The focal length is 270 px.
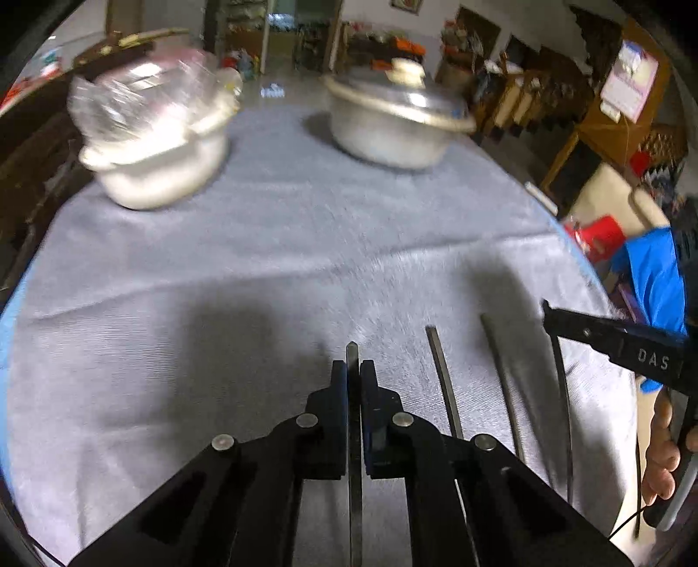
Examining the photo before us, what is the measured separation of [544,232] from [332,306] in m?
0.385

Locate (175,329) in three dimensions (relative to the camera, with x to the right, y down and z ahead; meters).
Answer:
(-0.125, 0.022, 0.163)

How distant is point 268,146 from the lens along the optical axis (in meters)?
0.316

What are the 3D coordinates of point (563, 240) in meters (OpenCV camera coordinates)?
(0.387, -0.105, 0.358)

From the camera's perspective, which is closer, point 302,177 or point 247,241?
point 247,241

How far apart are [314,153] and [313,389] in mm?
301

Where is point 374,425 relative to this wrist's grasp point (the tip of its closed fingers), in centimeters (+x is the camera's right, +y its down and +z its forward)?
(0.8, 0.5, -5.3)

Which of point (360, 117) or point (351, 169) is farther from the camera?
point (351, 169)

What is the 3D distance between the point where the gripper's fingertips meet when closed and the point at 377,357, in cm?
5.7

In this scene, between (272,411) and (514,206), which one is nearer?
(272,411)

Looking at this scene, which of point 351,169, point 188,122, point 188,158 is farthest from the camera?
point 351,169

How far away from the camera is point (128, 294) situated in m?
0.166

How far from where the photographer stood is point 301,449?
0.068m

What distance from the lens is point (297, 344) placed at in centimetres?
17.8

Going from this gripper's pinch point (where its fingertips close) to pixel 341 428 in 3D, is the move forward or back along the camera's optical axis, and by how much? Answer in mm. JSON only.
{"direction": "back", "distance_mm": 55}

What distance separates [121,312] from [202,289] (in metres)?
0.076

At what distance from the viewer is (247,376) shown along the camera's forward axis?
6.25 inches

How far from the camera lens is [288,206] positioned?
0.823ft

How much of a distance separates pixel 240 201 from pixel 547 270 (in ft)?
1.276

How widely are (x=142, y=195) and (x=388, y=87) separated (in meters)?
0.301

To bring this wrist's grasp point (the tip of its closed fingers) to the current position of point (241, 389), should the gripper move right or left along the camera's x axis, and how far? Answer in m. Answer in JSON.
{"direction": "left", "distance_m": 0.068}

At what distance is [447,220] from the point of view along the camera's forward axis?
0.955ft

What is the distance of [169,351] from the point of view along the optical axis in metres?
0.154

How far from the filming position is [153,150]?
154mm

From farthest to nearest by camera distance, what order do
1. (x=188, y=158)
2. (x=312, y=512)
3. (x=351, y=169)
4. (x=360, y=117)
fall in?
1. (x=351, y=169)
2. (x=360, y=117)
3. (x=188, y=158)
4. (x=312, y=512)

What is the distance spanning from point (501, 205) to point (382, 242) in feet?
0.829

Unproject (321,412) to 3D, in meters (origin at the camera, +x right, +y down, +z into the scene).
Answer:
(-0.009, 0.038, 0.083)
